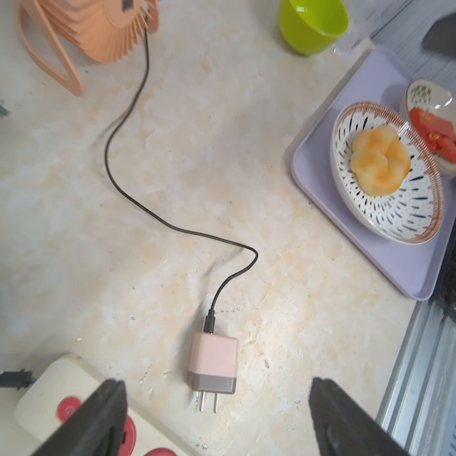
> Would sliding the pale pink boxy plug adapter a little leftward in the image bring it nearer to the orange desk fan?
Yes.
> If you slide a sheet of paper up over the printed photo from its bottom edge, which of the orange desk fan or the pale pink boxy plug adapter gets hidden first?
The pale pink boxy plug adapter.
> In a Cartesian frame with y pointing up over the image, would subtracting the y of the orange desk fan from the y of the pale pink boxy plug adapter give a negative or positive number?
Negative.
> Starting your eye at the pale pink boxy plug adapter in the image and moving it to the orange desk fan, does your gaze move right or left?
Left.
